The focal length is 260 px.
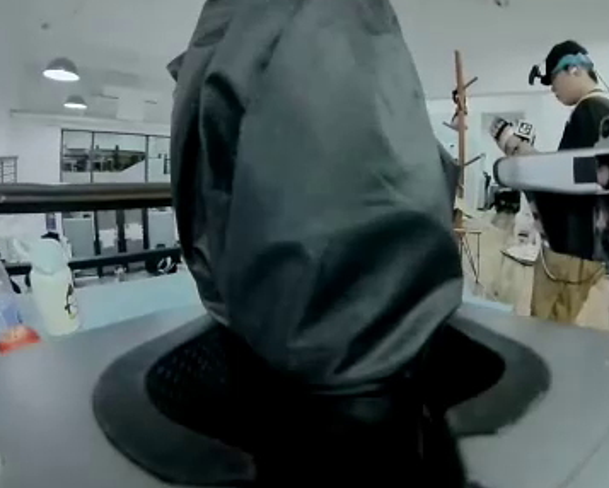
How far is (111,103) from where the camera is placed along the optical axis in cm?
475.6

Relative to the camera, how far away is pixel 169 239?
8499 millimetres

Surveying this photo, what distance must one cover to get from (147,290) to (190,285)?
127mm

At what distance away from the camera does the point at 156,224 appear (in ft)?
26.11

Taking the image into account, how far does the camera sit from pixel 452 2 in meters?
2.29

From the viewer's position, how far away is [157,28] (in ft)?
10.48

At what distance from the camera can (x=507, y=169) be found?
0.488 ft

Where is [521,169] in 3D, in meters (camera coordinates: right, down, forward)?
(0.153, -0.044, 0.140)

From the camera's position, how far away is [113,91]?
4598 millimetres

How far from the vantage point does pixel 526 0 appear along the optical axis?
5.614 feet

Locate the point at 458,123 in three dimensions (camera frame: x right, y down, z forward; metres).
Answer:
(0.764, -0.564, 1.038)

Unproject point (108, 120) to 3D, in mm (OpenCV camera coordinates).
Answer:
(-4918, -2705, 5041)

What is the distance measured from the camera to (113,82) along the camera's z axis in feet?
14.72
